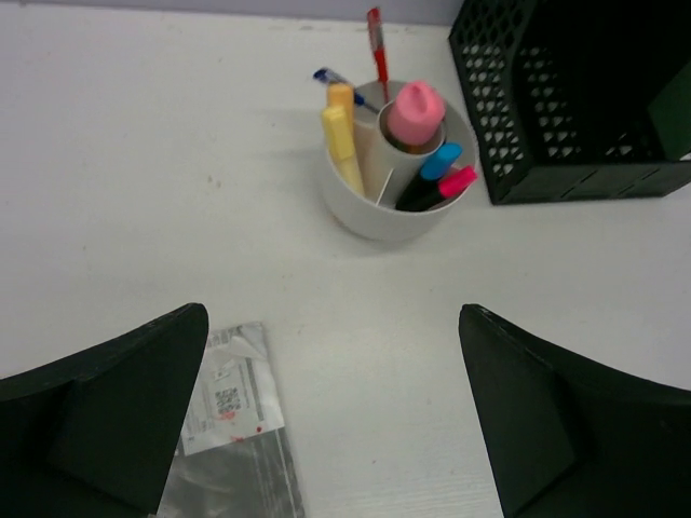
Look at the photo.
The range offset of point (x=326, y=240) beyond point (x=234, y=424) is eight centimetres.
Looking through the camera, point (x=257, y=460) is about thirty-seven centimetres away.
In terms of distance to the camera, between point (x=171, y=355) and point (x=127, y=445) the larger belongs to point (x=171, y=355).
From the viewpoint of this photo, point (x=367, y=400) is forty centimetres away.
